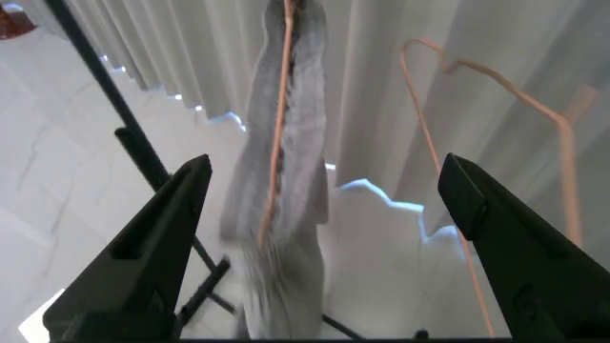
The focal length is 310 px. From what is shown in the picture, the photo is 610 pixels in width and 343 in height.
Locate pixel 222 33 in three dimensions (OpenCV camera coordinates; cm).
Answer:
(-32.1, -54.6, 121.4)

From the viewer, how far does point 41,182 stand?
4.574 feet

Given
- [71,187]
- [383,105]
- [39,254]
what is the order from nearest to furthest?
[383,105] → [39,254] → [71,187]

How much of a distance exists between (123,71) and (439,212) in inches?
77.58

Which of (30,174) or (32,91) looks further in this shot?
(32,91)

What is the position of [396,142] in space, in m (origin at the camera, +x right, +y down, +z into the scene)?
(0.322, -0.102, 1.075)

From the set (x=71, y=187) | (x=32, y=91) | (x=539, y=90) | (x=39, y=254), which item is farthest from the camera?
(x=32, y=91)

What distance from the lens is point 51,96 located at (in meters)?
1.79

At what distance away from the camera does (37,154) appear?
1502 mm

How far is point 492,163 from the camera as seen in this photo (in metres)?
0.86

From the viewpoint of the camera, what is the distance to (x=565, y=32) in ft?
1.92

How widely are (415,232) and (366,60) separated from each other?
0.70 m

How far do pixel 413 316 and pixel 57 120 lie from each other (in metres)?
1.98

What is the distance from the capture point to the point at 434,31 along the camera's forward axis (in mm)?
738

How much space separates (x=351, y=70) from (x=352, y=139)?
0.28 meters

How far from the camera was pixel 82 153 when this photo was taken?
150.8 cm

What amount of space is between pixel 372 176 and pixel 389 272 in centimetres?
39.2

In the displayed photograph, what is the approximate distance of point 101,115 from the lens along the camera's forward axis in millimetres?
1681

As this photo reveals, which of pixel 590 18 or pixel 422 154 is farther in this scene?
pixel 422 154

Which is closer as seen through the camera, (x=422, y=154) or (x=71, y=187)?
(x=422, y=154)

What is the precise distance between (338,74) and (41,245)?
1.32 m

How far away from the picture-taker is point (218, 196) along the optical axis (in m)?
1.34

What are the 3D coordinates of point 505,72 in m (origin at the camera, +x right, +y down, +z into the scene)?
(0.463, -0.226, 0.700)
